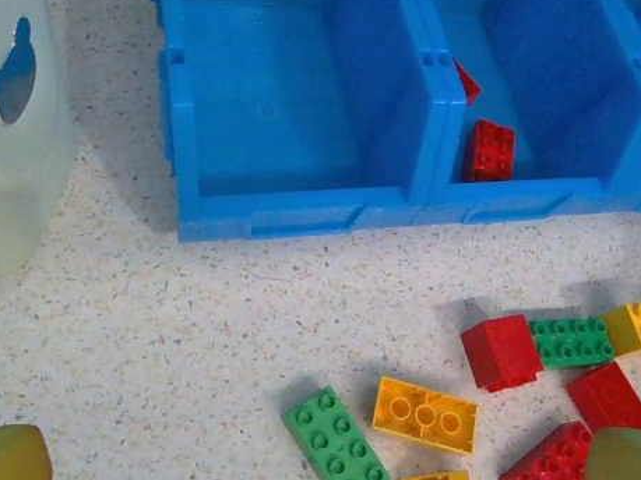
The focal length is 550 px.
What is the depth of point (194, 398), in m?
0.32
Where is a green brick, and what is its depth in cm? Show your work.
Location: (340, 454)
Edge pixels: (313, 465), (361, 434)
Size in pixels = sqrt((361 - 313)**2 + (465 - 434)**2) = 57 px
Physical size ~ 3.3 cm
Depth = focal length * physical size / size in pixels = 550 * 3.3 / 57 = 31.8 cm
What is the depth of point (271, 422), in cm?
32.5
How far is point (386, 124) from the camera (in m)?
0.36
